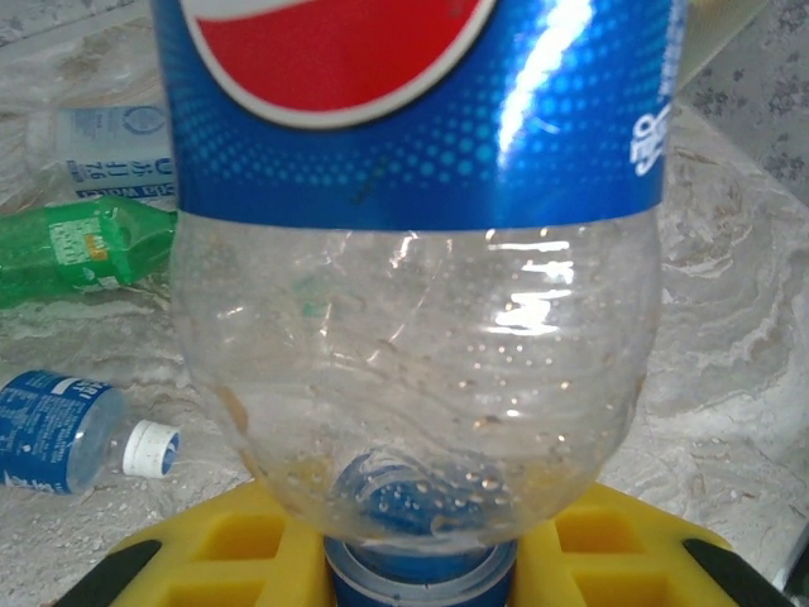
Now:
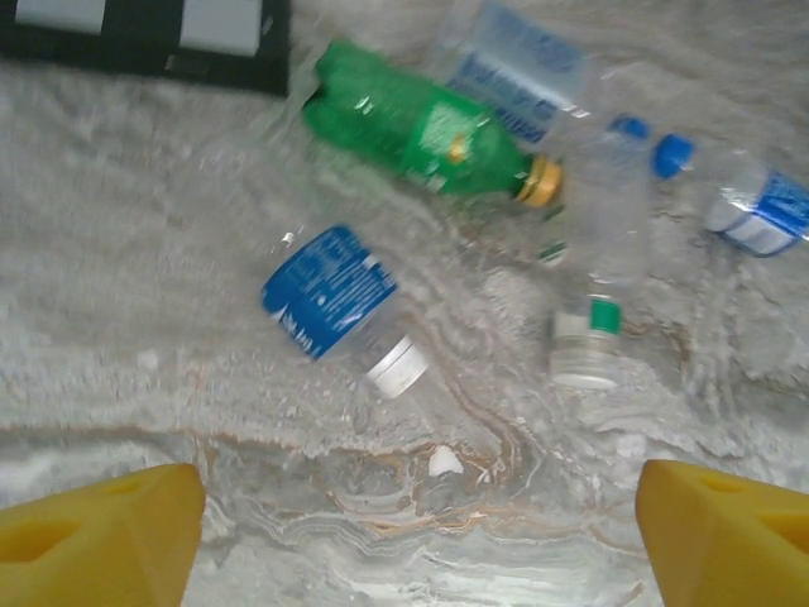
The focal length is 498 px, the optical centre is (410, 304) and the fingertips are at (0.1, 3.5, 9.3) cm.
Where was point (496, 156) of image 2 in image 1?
[142, 227]
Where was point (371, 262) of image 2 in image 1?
[63, 386]
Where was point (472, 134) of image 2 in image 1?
[99, 228]
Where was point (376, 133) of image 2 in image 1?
[35, 273]
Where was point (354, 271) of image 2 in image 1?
[45, 404]
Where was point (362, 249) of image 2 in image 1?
[50, 381]
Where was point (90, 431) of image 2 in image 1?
out of view
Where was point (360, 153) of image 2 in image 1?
[40, 295]
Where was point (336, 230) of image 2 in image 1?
[14, 382]
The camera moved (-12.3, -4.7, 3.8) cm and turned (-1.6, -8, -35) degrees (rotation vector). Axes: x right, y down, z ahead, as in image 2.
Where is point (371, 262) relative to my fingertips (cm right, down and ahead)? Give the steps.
Match in image 1: (63, 386)
Lens distortion: small
Corrected for the turn = (63, 386) rotated by (1.6, 8, 35) degrees = (172, 190)
Shift in x = 172 - 371 = -199 px
Pixels from centre = 172 - 410 = -238 px
Depth = (focal length · move right - pixels from centre · move ahead) / shift = (498 · (-12.3) - (-238) · 3.8) / (-199) = (-6125.4 - (-904.4)) / (-199) = -5221 / (-199) = 26.2 cm
Right of the camera = (x - centre x) · depth / focal length = (371 - 410) · 26.2 / 498 = -2.1 cm
Down from the camera = (y - centre y) · depth / focal length = (262 - 304) · 26.2 / 498 = -2.2 cm
From the fingertips = (right, down, depth) - fingertips = (-2.1, -2.2, 26.2) - (0.1, 3.5, 9.3) = (-2.2, -5.7, 16.9) cm
Would closing now pinch that exact spot? no
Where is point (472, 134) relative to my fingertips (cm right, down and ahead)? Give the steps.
Match in image 1: (99, 228)
Lens distortion: small
Corrected for the turn = (99, 228) rotated by (1.6, 8, 35) degrees = (278, 83)
Shift in x = 278 - 472 = -194 px
Pixels from centre = 278 - 410 = -132 px
Depth = (focal length · move right - pixels from centre · move ahead) / shift = (498 · (-12.3) - (-132) · 3.8) / (-194) = (-6125.4 - (-501.6)) / (-194) = -5623.8 / (-194) = 29.0 cm
Right of the camera = (x - centre x) · depth / focal length = (472 - 410) · 29.0 / 498 = 3.6 cm
Down from the camera = (y - centre y) · depth / focal length = (134 - 304) · 29.0 / 498 = -9.9 cm
From the fingertips = (right, down, depth) - fingertips = (3.6, -9.9, 29.0) - (0.1, 3.5, 9.3) = (3.5, -13.4, 19.7) cm
Would closing now pinch that exact spot? no
